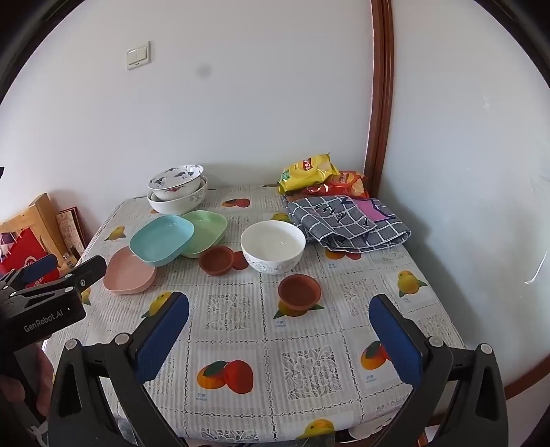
Moving the blue plate near (x=157, y=244) over to the white bowl near (x=274, y=246) requires a horizontal shift in the frame to the right.
Measured against the blue plate near (x=157, y=244), the grey checked cloth near (x=340, y=222) falls to the right in the image.
